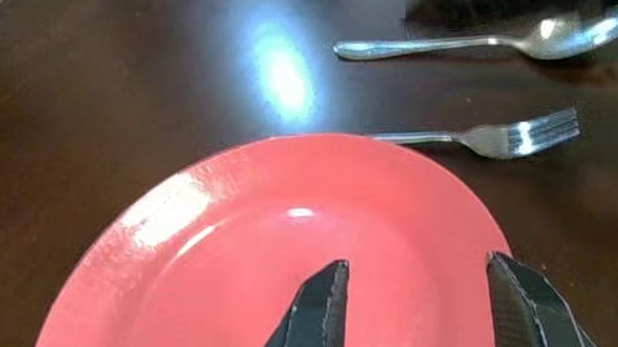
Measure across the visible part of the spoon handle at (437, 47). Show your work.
True size: about 12.5 cm
Edge pixels: (335, 51), (514, 44)
Size in pixels = sqrt((514 - 335)^2 + (51 - 44)^2) = 179 px
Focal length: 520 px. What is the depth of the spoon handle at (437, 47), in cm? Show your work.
Distance from the camera = focal length * true size / size in pixels = 520 * 12.5 / 179 = 36.3 cm
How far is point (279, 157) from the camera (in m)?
0.292
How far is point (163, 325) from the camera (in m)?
0.246
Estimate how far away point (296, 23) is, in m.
0.419
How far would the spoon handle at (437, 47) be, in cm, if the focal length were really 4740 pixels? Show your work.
Distance from the camera = focal length * true size / size in pixels = 4740 * 12.5 / 179 = 331.0 cm
